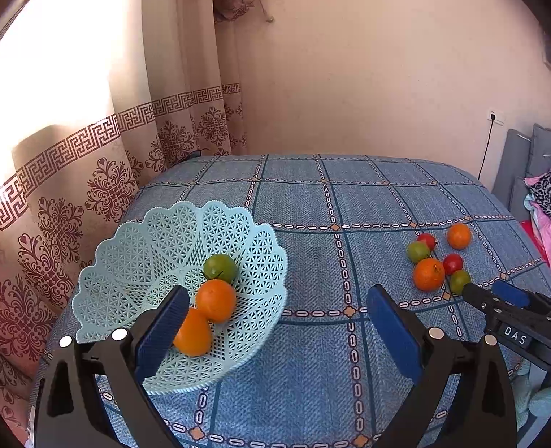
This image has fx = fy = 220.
In this image, the depth of the green tomato at x=221, y=267 is roughly 20.8 cm.
The range from the camera to the pale blue lattice basket at x=134, y=249 is 22.8 cm.
distance from the green tomato at x=221, y=267 to the pale blue lattice basket at x=134, y=249 is roughly 12.0 cm
The spot at pixel x=303, y=181 and the spot at pixel x=336, y=122 are 77.9 cm apart.
The range from the camera to the spot at pixel x=371, y=360 is 15.5 cm.
Of the spot at pixel x=336, y=122 and the spot at pixel x=208, y=404, the one nearer the lens is the spot at pixel x=208, y=404.
